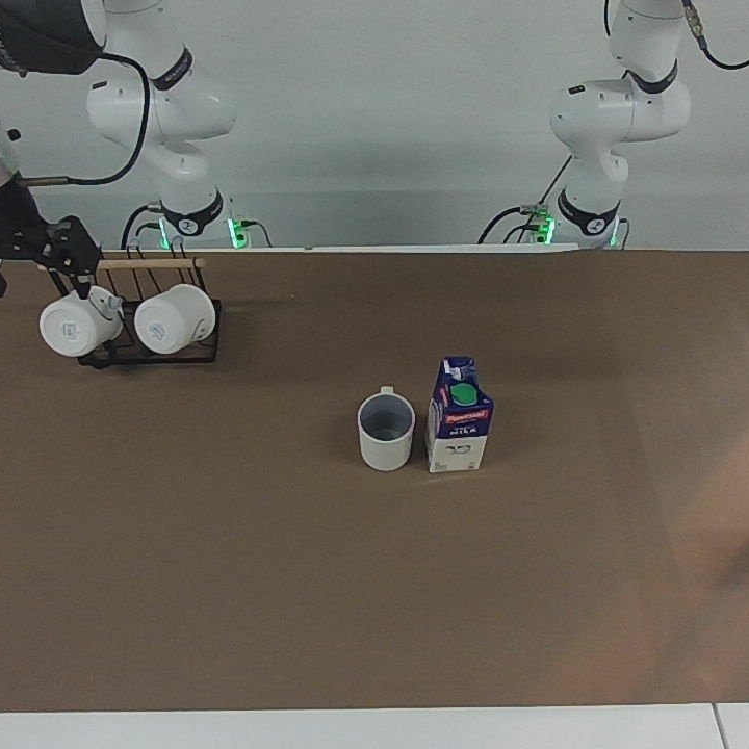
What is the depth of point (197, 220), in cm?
127.3
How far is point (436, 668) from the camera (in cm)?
80.9
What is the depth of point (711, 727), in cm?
77.6
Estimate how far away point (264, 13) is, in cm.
147.2
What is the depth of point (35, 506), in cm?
92.6
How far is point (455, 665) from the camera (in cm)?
81.3
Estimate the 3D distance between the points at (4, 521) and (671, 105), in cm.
125.2
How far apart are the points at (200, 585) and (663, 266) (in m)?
0.993
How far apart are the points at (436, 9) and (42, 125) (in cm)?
105.8
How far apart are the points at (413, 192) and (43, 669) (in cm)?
152.4
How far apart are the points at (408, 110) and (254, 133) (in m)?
0.419
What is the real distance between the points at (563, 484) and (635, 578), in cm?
16.3
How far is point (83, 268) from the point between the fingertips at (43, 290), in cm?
8.4
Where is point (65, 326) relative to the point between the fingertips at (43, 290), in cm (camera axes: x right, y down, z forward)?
-9.8, 2.1, 23.6
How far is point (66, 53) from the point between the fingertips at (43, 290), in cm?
27.8
